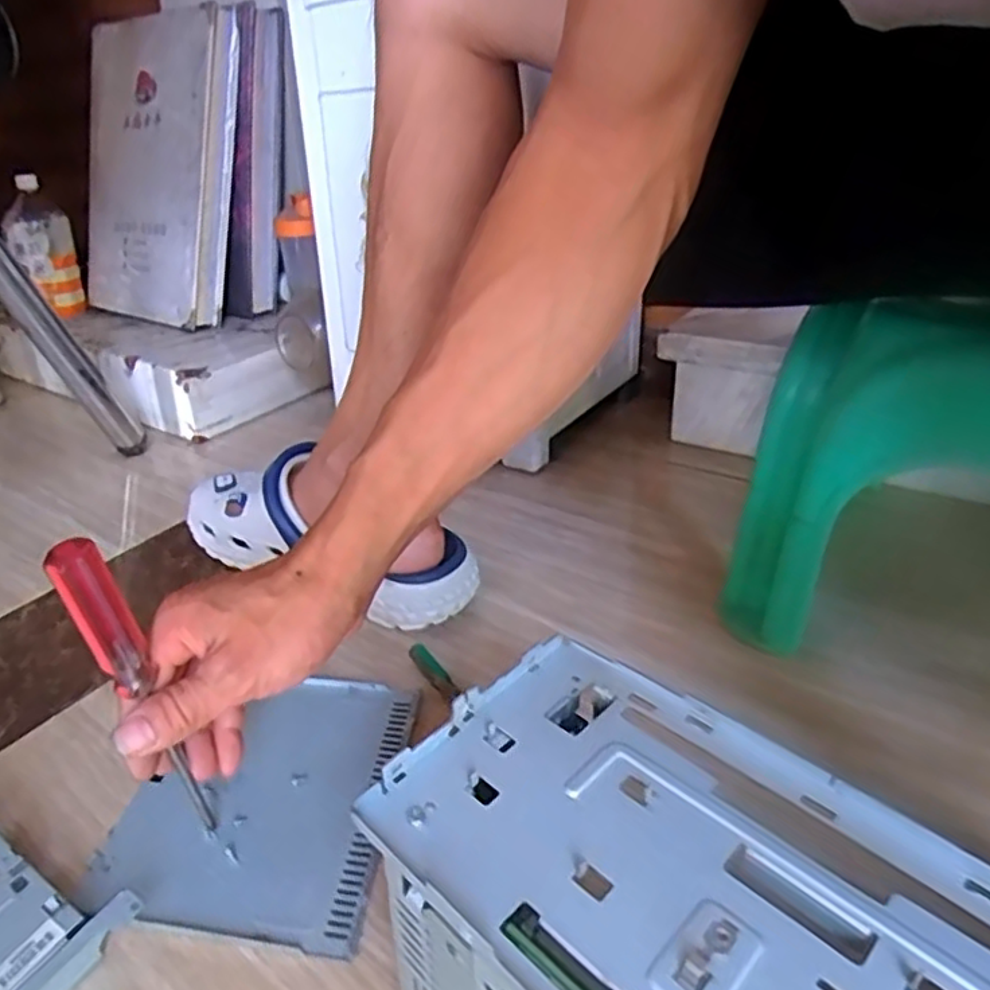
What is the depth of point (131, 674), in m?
0.364
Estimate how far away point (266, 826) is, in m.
0.450
